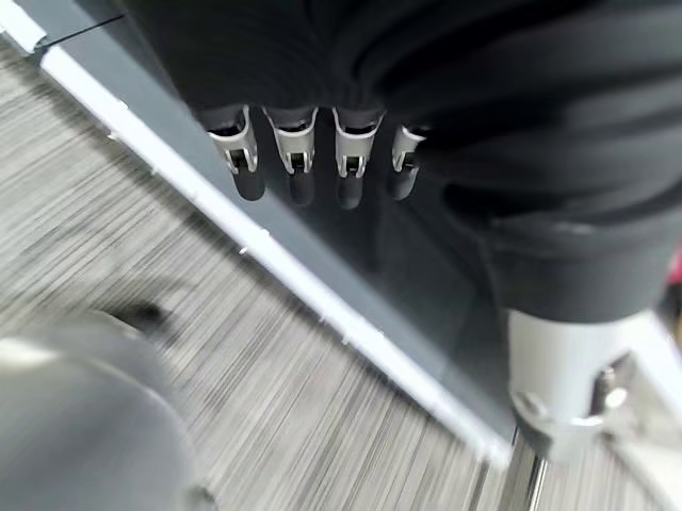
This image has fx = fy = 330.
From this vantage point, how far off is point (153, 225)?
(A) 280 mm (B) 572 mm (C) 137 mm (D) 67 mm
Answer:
(B) 572 mm
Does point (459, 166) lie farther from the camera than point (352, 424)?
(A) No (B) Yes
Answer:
(A) No
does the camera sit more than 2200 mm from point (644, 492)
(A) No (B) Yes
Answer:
(A) No
